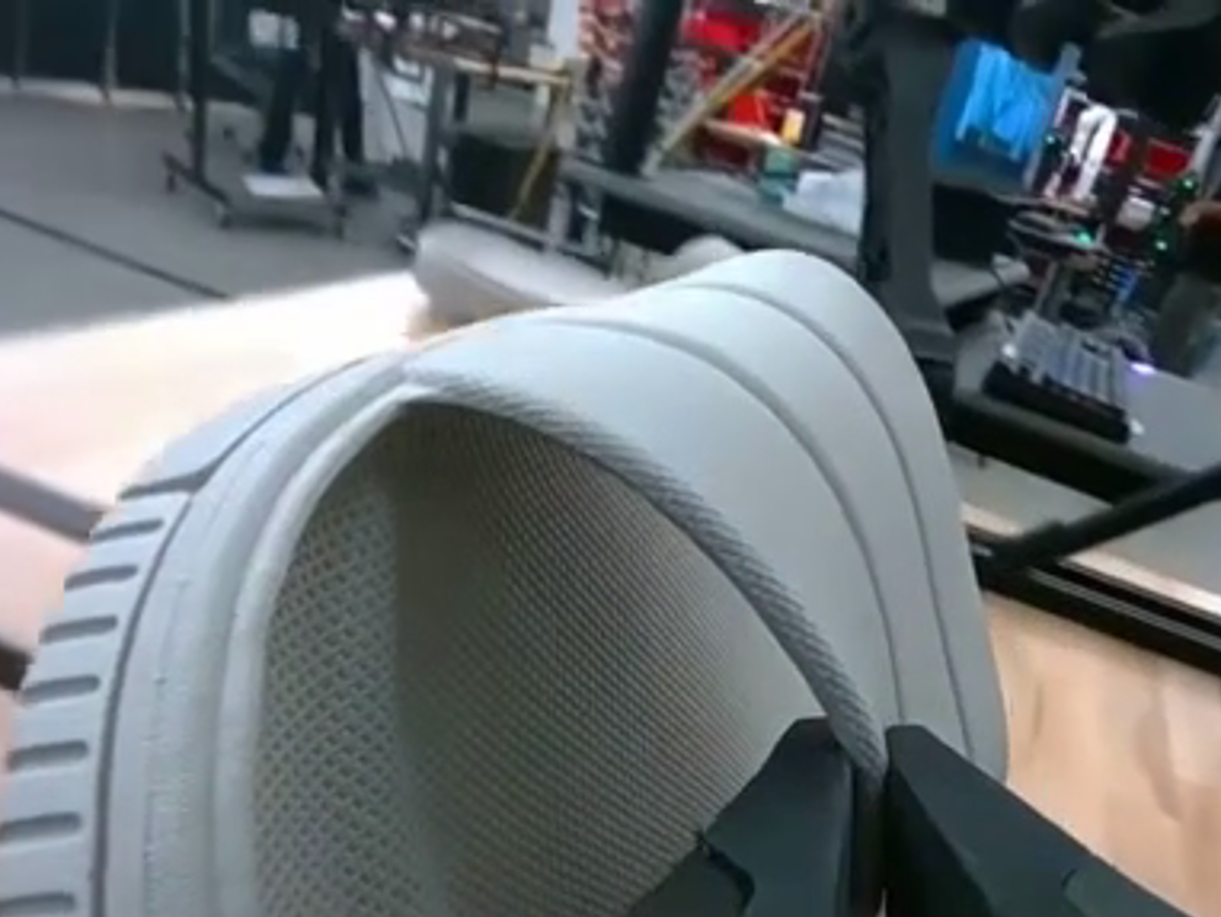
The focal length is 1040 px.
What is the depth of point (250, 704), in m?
0.09
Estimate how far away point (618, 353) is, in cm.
11.0
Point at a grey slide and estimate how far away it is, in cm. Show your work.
Position in the image: (474, 595)
Edge pixels: (8, 778), (961, 530)
Size in pixels = sqrt((961 - 8)^2 + (778 - 530)^2) = 985 px
Actual size ≈ 12.0 cm
Depth = focal length * actual size / size in pixels = 1040 * 12.0 / 985 = 12.7 cm
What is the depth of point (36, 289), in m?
2.90
